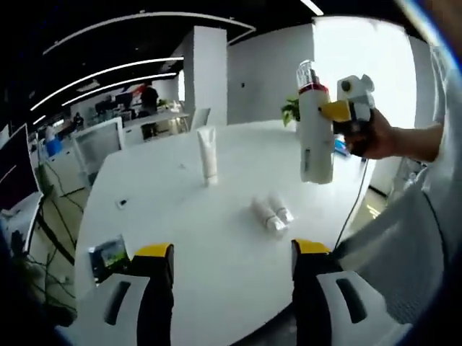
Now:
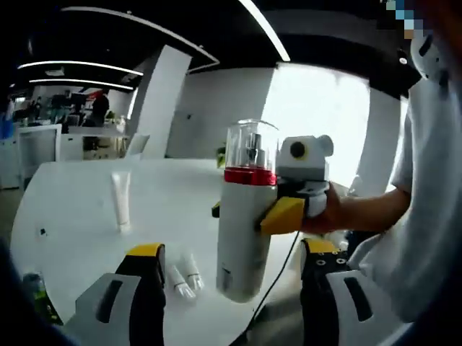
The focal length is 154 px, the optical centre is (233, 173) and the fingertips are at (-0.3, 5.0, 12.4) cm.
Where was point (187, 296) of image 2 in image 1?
[278, 227]
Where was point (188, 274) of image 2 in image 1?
[277, 209]
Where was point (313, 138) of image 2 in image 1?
[355, 77]
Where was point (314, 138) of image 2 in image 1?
[356, 77]
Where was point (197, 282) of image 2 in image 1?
[285, 215]
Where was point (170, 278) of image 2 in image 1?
[259, 215]
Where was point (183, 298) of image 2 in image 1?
[273, 232]
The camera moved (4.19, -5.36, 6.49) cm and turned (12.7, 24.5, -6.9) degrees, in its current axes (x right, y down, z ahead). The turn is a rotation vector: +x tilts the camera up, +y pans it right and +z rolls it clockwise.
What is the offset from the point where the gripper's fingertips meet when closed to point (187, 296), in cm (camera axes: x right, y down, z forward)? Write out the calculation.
In image 1: (278, 227)
Lens distortion: too large to triangulate
Estimated depth ≈ 21.8 cm
Right of the camera ≈ -9.1 cm
Down from the camera ≈ 24.4 cm
From the fingertips = (right, down, depth) − fingertips = (-9.1, 24.4, 21.8) − (-0.3, 5.0, 12.4) = (-8.8, 19.4, 9.4) cm
Between the fingers? no
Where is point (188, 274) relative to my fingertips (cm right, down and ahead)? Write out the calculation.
In image 1: (277, 209)
Lens distortion: too large to triangulate
Estimated depth ≈ 27.1 cm
Right of the camera ≈ -9.8 cm
Down from the camera ≈ 22.1 cm
From the fingertips = (right, down, depth) − fingertips = (-9.8, 22.1, 27.1) − (-0.3, 5.0, 12.4) = (-9.5, 17.1, 14.7) cm
Between the fingers? no
